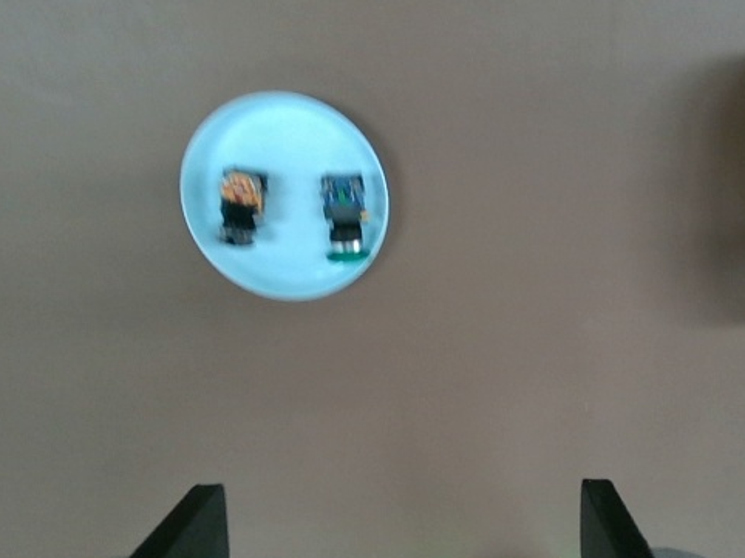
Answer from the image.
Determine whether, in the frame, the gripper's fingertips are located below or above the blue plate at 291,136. Below
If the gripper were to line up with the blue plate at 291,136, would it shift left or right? Left
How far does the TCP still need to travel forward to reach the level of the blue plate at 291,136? 377 mm
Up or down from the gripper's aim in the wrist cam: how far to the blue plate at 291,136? 144 mm up
